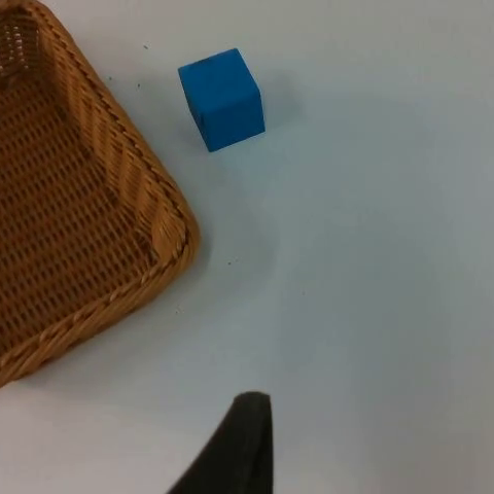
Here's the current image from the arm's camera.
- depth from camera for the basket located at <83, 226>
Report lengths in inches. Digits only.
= 18.7
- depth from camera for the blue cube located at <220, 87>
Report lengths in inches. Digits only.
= 18.7
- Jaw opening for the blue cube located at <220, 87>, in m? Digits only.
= 0.055
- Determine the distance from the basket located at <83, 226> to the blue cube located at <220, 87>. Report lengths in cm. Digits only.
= 14.7
